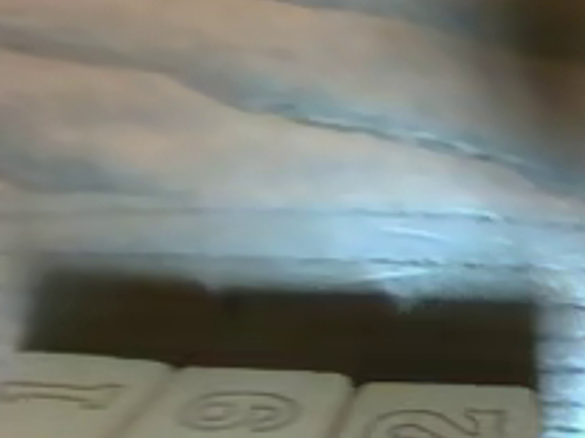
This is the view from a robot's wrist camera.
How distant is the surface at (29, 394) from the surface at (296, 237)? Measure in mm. 49
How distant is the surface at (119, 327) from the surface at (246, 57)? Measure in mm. 52
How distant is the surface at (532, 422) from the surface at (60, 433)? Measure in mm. 70
